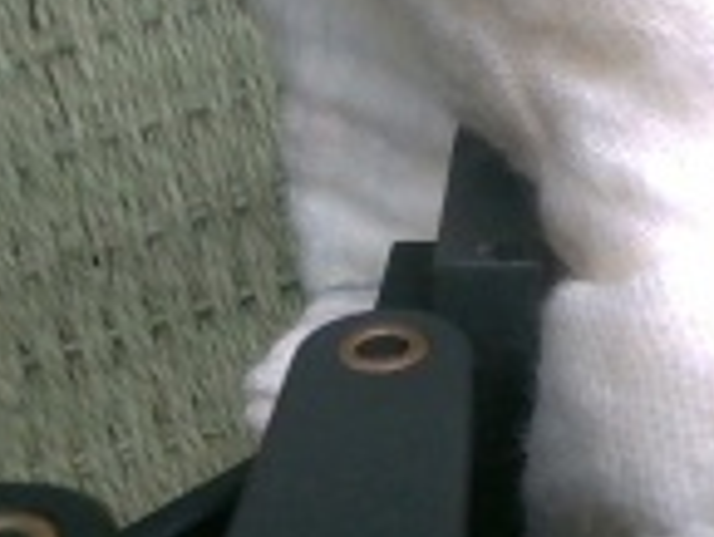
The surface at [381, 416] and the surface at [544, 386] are 1.5 cm apart.
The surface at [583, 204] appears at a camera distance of 8.1 cm.
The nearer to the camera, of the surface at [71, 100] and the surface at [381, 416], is the surface at [381, 416].
